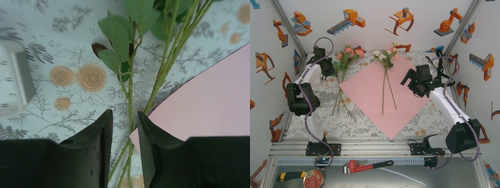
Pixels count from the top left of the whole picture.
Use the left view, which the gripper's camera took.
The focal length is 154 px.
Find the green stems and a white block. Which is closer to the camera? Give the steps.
Green stems: pixel (131, 98), depth ≈ 22.1 cm
White block: pixel (15, 78), depth ≈ 16.3 cm
Depths: 16.3 < 22.1
Closer to the camera: white block
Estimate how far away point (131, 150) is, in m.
0.248
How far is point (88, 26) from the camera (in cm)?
19.8
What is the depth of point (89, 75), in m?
0.215
